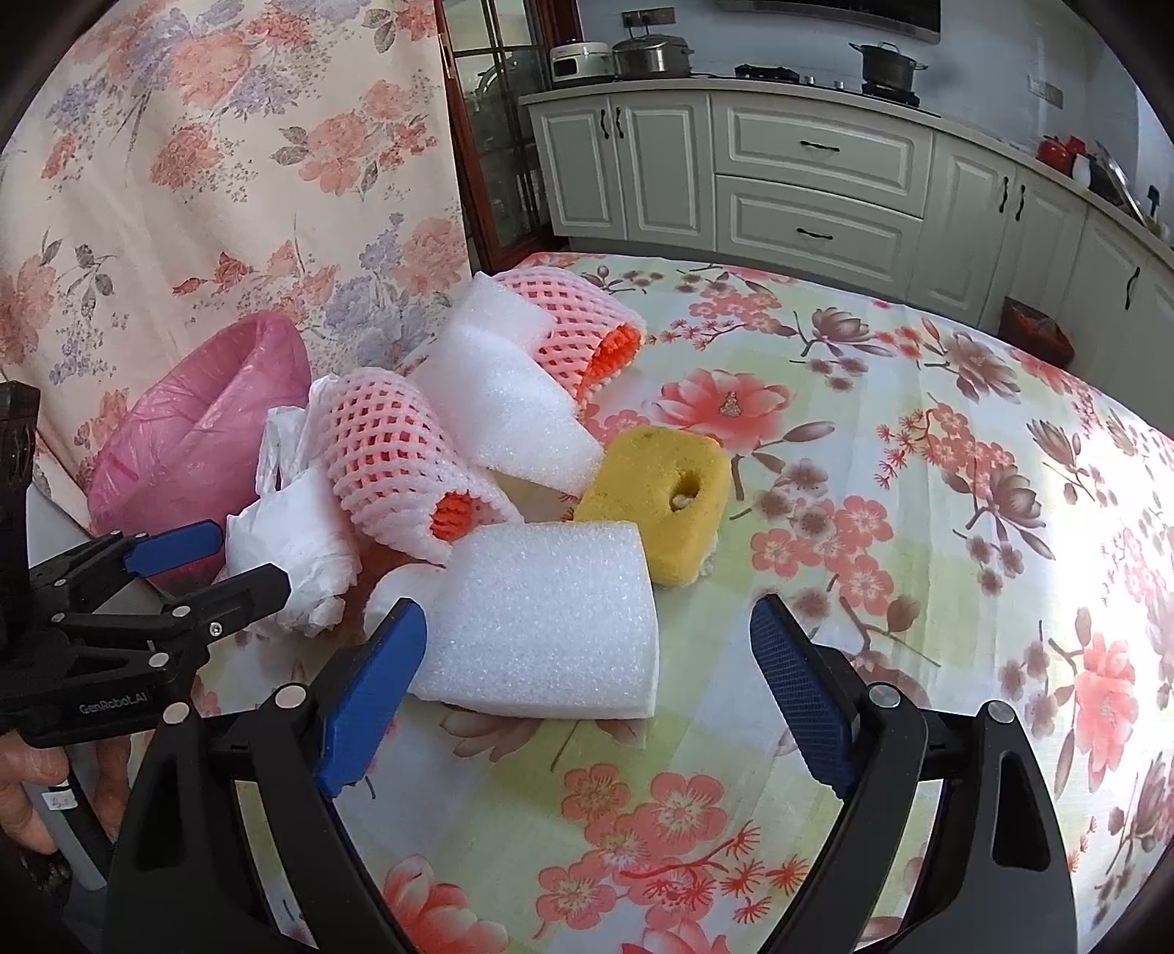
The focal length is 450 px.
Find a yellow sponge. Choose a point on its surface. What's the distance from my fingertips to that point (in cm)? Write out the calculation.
Where the fingertips would meet: pixel (593, 610), depth: about 12.9 cm
Yellow sponge: pixel (666, 481), depth: about 18.2 cm
Ahead = object depth - fingertip depth = 18.2 - 12.9 = 5.3 cm
Right of the fingertips: about 3.0 cm
Down from the fingertips: about -3.8 cm
Distance = sqrt(ahead^2 + right^2 + down^2) = sqrt(5.3^2 + 3.0^2 + (-3.8)^2) = 7.2 cm
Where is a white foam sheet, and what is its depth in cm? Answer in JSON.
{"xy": [507, 415], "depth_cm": 16.3}
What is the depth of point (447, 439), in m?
0.169
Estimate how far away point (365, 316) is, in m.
0.517
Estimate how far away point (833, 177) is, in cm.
103.5
